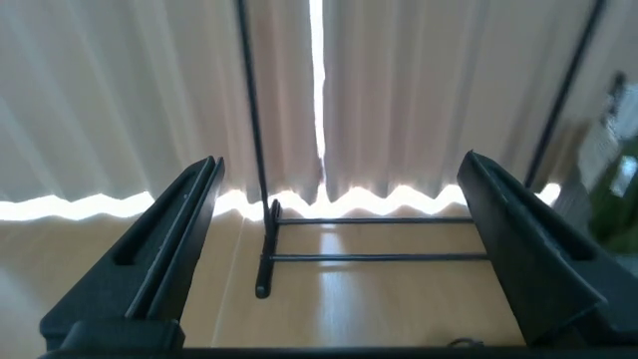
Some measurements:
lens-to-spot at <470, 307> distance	86 centimetres
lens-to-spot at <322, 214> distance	118 centimetres
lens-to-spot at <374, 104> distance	101 centimetres
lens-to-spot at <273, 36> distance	93 centimetres
